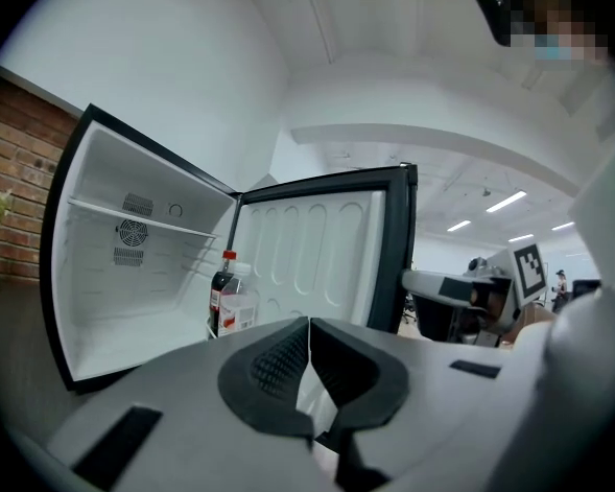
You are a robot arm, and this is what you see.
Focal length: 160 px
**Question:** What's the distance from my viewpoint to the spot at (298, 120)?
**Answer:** Roughly 1.196 meters.

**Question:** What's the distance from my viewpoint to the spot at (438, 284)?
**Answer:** Roughly 0.127 meters.

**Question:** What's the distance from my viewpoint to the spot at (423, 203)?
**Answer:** Roughly 4.109 meters.

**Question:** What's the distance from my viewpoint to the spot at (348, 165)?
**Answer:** Roughly 3.114 meters.

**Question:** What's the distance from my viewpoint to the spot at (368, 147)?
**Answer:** Roughly 2.435 meters.

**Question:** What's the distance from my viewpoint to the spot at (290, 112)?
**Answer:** Roughly 1.234 meters.

